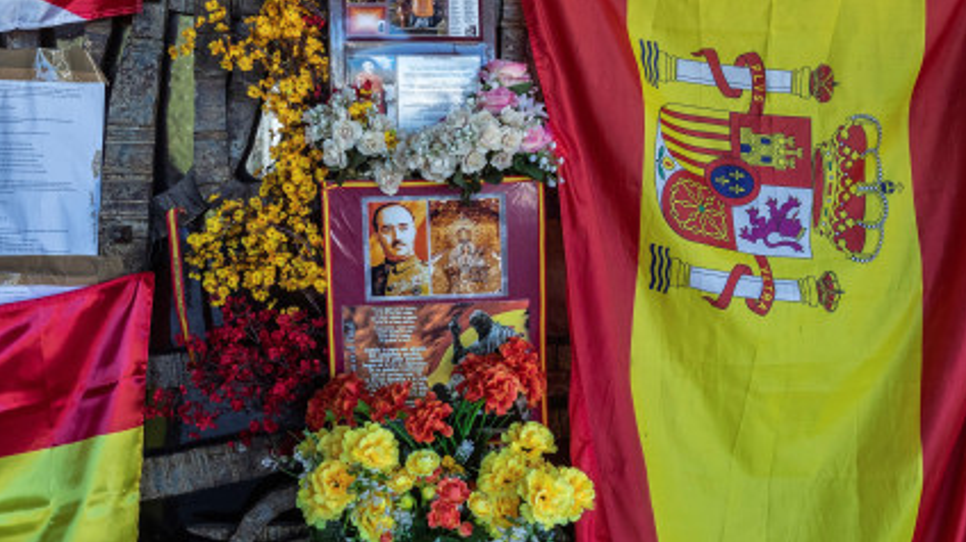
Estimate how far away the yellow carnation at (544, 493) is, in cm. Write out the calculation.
Endpoints: (549, 465), (549, 528)
Actual span ≈ 17.5 cm
Span in pixels = 528 - 465 = 63 px
Focal length ≈ 810 px
Depth = focal length × actual span / span in pixels = 810 × 17.5 / 63 = 225.0 cm
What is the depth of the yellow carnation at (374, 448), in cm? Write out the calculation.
Endpoints: (341, 454), (400, 454)
Actual span ≈ 16.6 cm
Span in pixels = 400 - 341 = 59 px
Depth = focal length × actual span / span in pixels = 810 × 16.6 / 59 = 227.9 cm
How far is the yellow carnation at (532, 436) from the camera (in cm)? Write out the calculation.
Endpoints: (502, 433), (556, 449)
Actual span ≈ 16.7 cm
Span in pixels = √((556 - 502)² + (449 - 433)²) = 56 px
Depth = focal length × actual span / span in pixels = 810 × 16.7 / 56 = 241.6 cm
